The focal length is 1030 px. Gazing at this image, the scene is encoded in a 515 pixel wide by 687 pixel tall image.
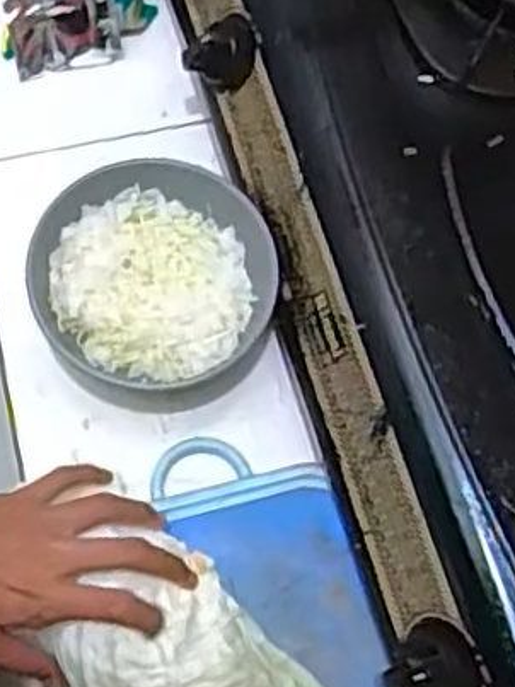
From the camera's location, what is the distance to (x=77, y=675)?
1.880 feet

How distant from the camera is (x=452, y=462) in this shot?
60.0 centimetres

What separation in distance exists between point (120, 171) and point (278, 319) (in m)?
0.148

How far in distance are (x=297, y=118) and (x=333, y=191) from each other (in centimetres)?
5.8

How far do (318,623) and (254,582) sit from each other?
46 millimetres

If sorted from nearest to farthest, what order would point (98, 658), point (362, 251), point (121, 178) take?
point (98, 658) → point (362, 251) → point (121, 178)

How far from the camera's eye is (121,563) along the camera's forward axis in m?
0.568

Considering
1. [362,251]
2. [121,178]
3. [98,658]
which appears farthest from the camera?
[121,178]

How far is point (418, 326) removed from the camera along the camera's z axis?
0.618 metres

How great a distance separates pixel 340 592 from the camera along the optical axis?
66.1 centimetres

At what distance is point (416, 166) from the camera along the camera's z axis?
651 millimetres

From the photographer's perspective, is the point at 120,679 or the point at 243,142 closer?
the point at 120,679

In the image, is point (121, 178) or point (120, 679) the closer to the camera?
point (120, 679)

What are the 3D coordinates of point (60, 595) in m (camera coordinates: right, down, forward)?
(-0.104, 0.133, 0.537)

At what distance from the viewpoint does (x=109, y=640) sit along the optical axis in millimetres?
565

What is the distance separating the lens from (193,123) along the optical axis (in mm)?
791

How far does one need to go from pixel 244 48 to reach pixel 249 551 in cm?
33.4

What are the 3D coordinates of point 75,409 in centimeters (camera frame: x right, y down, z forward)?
(-12.7, 4.7, 71.2)

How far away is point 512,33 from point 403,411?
0.264 m

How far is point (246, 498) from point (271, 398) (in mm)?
79

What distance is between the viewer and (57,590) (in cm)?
54.0

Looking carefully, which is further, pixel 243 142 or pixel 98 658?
pixel 243 142

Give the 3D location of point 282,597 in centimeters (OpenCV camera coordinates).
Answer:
(1.5, 15.9, 65.3)
